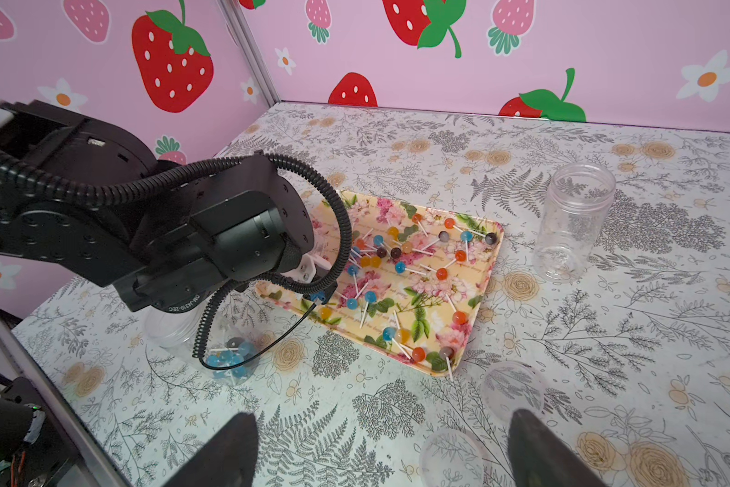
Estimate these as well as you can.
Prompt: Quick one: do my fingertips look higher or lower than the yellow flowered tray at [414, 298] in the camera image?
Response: lower

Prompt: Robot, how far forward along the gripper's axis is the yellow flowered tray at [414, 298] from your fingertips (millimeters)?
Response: 258 millimeters

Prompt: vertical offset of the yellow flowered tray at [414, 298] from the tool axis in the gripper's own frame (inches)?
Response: down: 5.0 inches

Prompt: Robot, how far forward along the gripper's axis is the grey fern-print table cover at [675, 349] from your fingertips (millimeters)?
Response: 163 millimeters

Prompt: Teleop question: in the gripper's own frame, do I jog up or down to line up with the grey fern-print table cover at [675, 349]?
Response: down

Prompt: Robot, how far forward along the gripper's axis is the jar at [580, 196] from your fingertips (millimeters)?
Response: 227 millimeters

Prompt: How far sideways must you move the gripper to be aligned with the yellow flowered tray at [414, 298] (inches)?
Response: right: 1.6 inches

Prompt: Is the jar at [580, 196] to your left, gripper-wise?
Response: no

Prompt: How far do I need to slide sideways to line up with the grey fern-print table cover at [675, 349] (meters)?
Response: right: 0.277 meters

